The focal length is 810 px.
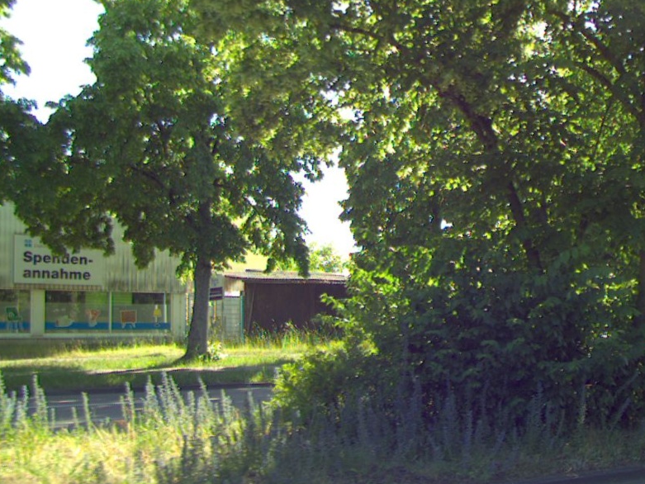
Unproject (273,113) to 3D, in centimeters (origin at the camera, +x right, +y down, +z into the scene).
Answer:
(-54, -136, 916)

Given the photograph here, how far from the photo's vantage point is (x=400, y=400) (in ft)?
25.9

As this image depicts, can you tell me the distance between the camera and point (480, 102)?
792cm

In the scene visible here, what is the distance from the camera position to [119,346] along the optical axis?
31.0 m

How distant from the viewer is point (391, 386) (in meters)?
8.14

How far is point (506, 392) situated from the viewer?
26.6ft

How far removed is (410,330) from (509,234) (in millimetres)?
1698

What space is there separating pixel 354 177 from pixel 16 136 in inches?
523

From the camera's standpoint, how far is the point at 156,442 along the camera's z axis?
7391mm

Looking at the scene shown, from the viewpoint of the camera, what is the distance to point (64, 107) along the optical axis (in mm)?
23335

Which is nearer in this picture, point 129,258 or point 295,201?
point 295,201

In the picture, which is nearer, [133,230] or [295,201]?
[295,201]

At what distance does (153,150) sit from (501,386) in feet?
58.9

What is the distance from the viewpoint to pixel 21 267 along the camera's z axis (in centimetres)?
3300

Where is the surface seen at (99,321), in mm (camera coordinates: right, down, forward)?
(-9442, 3289, 34727)

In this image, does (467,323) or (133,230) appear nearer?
(467,323)

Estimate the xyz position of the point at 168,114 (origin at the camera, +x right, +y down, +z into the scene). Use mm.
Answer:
(-4291, -3400, 23137)

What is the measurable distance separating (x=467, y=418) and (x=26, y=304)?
94.1ft

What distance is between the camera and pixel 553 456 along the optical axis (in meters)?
7.09

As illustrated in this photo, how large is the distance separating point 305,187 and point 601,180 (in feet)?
63.5

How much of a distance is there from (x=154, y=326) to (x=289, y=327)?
599 cm

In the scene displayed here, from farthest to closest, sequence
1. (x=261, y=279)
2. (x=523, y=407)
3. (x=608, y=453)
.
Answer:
(x=261, y=279) → (x=523, y=407) → (x=608, y=453)

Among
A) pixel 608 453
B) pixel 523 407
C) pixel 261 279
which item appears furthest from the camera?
pixel 261 279
